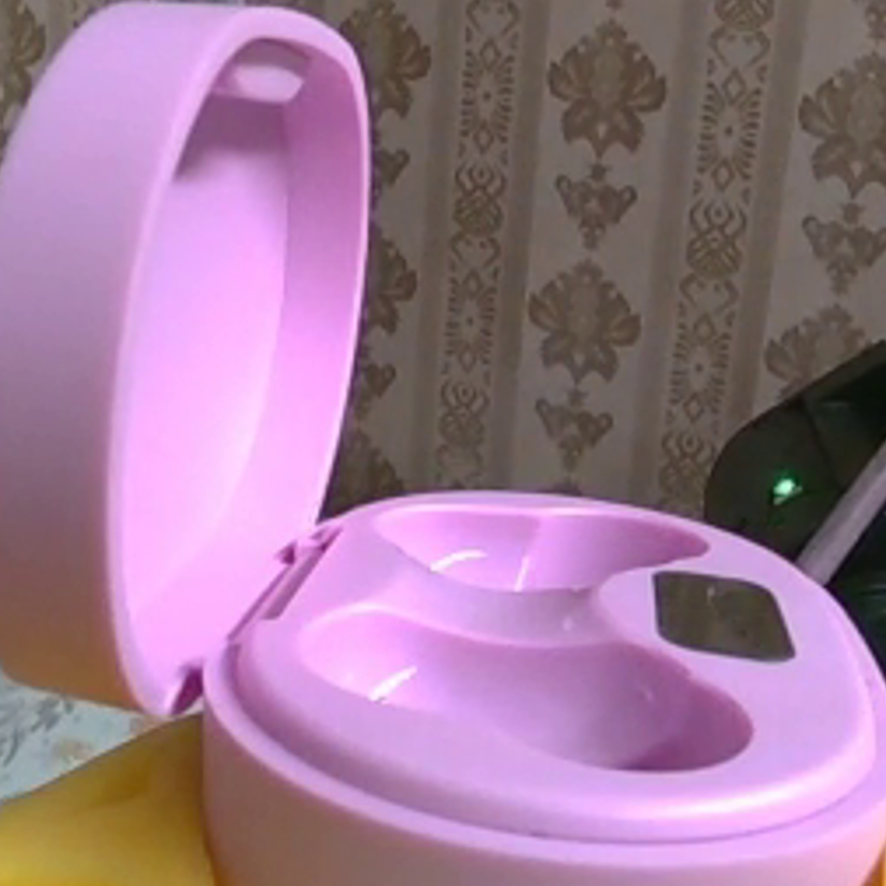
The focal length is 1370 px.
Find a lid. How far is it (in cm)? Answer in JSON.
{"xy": [124, 309], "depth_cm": 6.2}
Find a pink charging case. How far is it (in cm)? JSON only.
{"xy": [432, 803], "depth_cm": 6.2}
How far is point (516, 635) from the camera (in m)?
0.08
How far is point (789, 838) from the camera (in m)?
0.06
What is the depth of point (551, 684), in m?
0.08
